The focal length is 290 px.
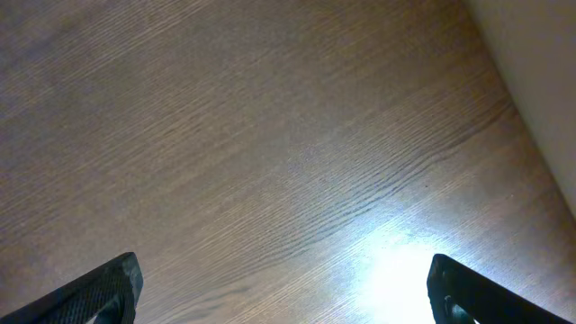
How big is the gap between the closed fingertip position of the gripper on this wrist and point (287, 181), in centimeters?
21.9

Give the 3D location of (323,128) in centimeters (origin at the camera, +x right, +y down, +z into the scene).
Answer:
(4.1, -3.5, 31.5)

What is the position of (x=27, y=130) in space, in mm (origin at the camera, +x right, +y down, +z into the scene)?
(-252, -30, 283)

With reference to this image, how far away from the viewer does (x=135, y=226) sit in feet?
0.980

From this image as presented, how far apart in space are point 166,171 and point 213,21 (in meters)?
0.161

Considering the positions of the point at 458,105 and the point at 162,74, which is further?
the point at 458,105

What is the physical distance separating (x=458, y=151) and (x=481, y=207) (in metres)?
0.073

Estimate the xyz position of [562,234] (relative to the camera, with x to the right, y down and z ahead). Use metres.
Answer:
(0.339, 0.090, 0.355)

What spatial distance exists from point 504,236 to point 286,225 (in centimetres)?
26.3

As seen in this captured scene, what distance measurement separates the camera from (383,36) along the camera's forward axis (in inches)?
12.51

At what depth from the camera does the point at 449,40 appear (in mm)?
326

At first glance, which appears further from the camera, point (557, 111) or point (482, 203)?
point (482, 203)

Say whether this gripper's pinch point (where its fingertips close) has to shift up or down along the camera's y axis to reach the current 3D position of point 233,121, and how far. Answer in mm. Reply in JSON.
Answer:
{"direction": "up", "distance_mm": 76}

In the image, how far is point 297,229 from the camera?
317 millimetres

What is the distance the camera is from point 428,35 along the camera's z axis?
323 mm

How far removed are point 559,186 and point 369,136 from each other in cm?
24.8

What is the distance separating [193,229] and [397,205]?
22.4cm

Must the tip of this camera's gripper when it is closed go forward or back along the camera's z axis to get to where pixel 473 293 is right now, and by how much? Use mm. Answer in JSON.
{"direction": "back", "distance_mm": 22}

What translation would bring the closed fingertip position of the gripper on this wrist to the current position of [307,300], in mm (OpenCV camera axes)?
(25, 119, 228)

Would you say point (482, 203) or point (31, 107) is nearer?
point (31, 107)

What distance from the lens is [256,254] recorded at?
1.029 feet

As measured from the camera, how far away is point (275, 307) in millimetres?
319

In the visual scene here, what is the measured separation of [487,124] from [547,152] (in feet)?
0.260

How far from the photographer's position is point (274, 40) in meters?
0.305

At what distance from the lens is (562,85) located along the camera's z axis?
0.919 feet
